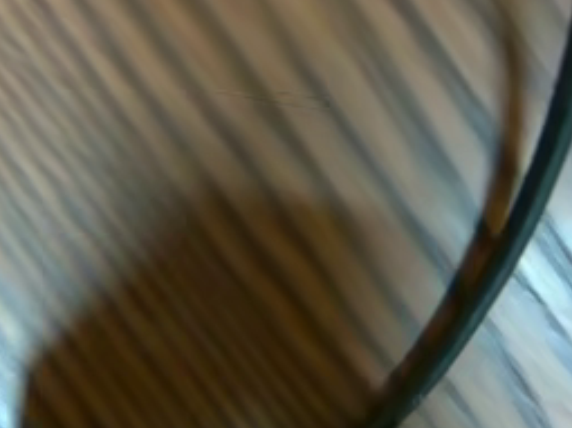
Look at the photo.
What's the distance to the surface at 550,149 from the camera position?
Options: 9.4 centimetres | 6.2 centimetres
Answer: 9.4 centimetres
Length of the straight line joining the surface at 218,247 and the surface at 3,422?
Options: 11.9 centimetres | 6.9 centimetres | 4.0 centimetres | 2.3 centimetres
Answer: 4.0 centimetres
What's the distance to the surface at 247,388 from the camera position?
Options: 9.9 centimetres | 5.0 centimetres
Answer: 9.9 centimetres
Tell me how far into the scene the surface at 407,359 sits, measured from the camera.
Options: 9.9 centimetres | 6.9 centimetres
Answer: 9.9 centimetres
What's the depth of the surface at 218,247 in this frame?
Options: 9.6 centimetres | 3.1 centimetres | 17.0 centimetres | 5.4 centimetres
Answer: 9.6 centimetres
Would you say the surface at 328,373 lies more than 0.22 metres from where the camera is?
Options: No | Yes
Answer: No
